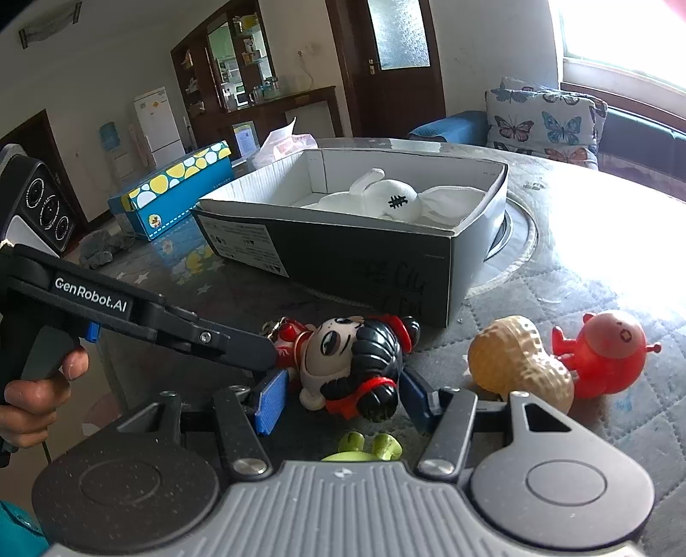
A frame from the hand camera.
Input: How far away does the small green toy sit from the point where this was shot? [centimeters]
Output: Estimated at 14.3 cm.
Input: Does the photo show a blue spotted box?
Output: yes
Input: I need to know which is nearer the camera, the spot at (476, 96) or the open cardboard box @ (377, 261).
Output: That's the open cardboard box @ (377, 261).
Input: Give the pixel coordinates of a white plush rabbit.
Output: (395, 199)
